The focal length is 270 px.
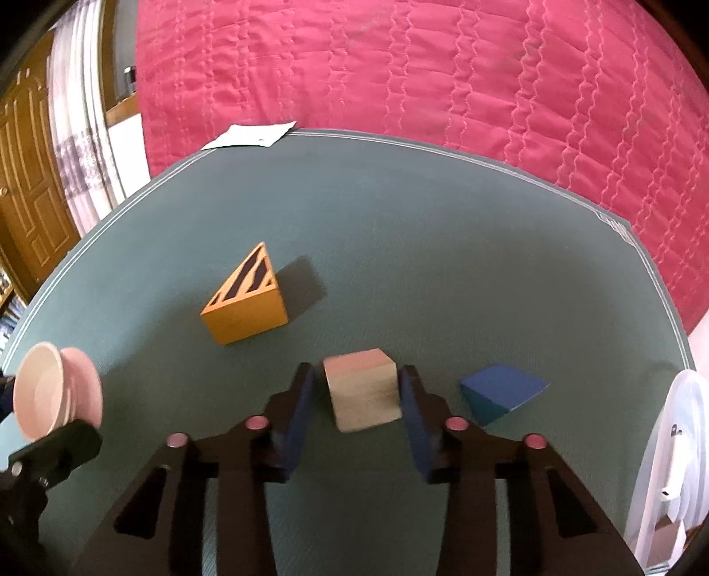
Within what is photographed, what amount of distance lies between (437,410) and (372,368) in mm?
36

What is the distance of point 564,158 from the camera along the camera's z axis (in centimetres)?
29.5

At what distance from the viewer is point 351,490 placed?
0.309 feet

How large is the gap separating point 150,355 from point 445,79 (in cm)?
47.4

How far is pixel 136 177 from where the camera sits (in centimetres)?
61.2

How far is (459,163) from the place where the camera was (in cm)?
31.9

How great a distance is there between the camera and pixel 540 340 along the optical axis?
0.143 m

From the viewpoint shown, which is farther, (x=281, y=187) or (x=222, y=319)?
(x=281, y=187)

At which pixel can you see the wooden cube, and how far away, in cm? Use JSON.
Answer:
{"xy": [362, 389], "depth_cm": 11.2}

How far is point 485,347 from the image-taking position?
0.461 ft

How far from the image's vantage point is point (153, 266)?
17.7 centimetres

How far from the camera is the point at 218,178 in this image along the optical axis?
0.909 feet

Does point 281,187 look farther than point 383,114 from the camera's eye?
No

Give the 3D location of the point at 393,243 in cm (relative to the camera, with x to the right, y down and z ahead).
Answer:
(2.8, -4.1, 19.6)

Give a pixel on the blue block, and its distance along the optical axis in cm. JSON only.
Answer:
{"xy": [501, 392], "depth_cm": 10.4}

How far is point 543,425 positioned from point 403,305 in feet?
0.355

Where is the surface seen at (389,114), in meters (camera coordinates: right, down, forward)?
(0.054, -0.296, 0.361)

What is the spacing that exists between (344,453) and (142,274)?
0.200m

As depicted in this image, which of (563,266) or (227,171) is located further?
(227,171)
